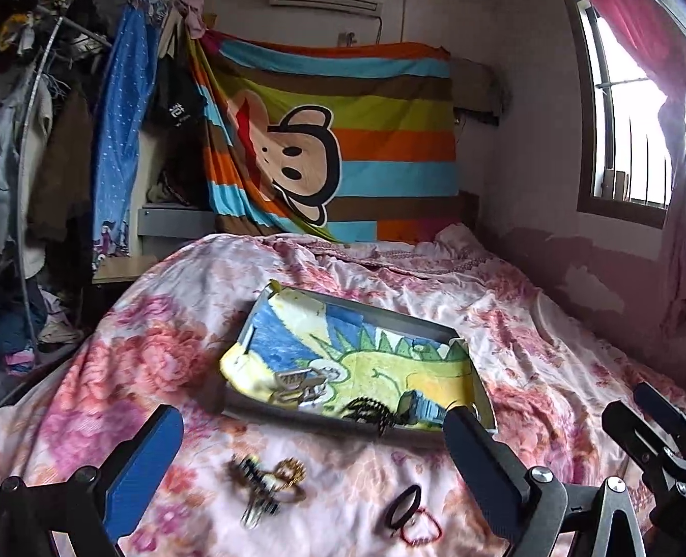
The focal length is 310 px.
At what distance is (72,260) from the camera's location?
86.3 cm

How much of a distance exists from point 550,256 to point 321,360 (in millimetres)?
1409

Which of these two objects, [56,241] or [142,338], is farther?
[56,241]

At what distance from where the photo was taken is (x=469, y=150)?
6.165 ft

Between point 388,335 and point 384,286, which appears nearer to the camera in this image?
point 388,335

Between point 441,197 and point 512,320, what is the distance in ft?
3.388

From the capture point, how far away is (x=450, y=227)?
66.75 inches

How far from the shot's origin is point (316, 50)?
142.0cm

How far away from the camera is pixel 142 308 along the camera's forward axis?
1.464 feet

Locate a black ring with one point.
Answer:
[402, 506]

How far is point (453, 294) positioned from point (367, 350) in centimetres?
73.1

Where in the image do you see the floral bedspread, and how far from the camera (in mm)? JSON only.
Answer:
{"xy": [547, 331], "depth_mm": 848}

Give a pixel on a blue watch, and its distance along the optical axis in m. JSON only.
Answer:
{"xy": [423, 407], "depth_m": 0.327}

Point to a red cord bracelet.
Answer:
(423, 527)

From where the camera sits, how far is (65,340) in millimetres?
776

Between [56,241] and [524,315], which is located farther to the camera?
[524,315]

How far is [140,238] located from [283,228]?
706 millimetres

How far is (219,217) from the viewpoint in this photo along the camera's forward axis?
3.968 feet

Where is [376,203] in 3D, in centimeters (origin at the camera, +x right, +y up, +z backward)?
(19.2, 42.7, -174.8)

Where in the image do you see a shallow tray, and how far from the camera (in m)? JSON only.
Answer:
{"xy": [481, 402], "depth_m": 0.404}

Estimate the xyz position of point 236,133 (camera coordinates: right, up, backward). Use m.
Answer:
(-0.502, 0.736, -1.370)

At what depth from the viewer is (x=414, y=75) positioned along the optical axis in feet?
5.326
